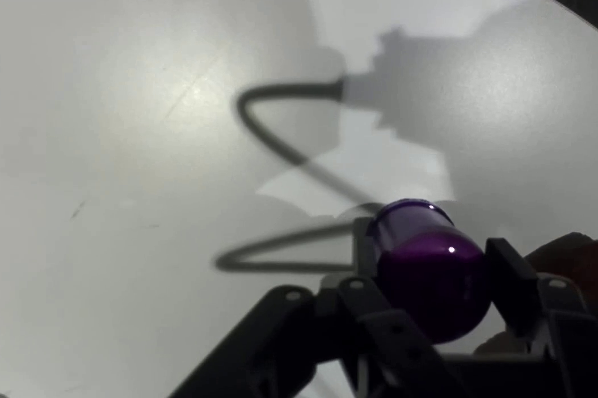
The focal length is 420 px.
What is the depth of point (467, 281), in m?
0.152
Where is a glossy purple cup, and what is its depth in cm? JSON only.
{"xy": [431, 288], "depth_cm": 15.2}
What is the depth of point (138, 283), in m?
0.206
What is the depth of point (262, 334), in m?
0.101
